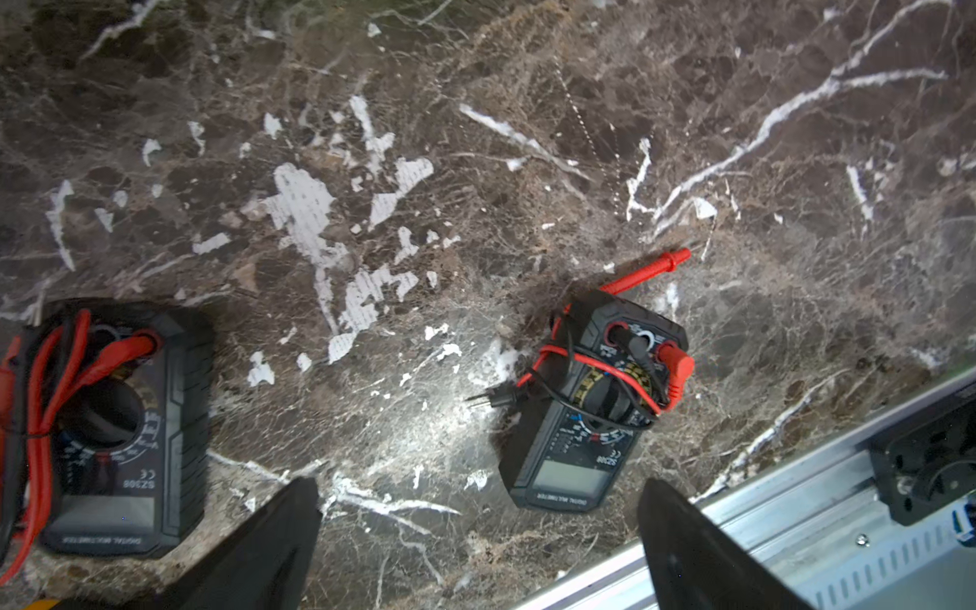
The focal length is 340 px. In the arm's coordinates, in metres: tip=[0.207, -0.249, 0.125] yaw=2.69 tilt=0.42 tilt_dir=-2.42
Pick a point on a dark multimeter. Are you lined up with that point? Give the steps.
Dark multimeter: pixel (591, 412)
Spot straight below the gripper: (445, 377)
Offset right in the picture: about 0.071 m
Offset up in the picture: about -0.008 m
Picture right, in the arm's axes = (cos(yaw), sin(yaw)) = (cos(2.69), sin(2.69)) = (-0.900, 0.436)
Picture up, in the arm's axes = (-sin(yaw), cos(yaw)) = (-0.436, -0.900)
Move = offset right * picture right + offset up * picture up = 0.071 * (-0.900, 0.436) + (-0.008) * (-0.436, -0.900) = (-0.060, 0.038) m
Target = tip + move = (0.207, -0.249) + (-0.060, 0.038) = (0.147, -0.211) m
Length of the move = sqrt((-0.060)^2 + 0.038^2) = 0.071 m
Lined up (within 0.02 m)? 0.071 >= 0.02, so no
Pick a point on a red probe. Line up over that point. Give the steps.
Red probe: pixel (649, 270)
Spot straight below the gripper: (445, 377)
Offset right in the picture: about 0.122 m
Offset up in the picture: about 0.060 m
Picture right, in the arm's axes = (cos(yaw), sin(yaw)) = (cos(2.69), sin(2.69)) = (-0.900, 0.436)
Picture up, in the arm's axes = (-sin(yaw), cos(yaw)) = (-0.436, -0.900)
Move = offset right * picture right + offset up * picture up = 0.122 * (-0.900, 0.436) + 0.060 * (-0.436, -0.900) = (-0.136, -0.001) m
Target = tip + move = (0.207, -0.249) + (-0.136, -0.001) = (0.071, -0.250) m
Length of the move = sqrt((-0.136)^2 + (-0.001)^2) = 0.136 m
Lined up already (within 0.02 m)? 0.136 >= 0.02, so no
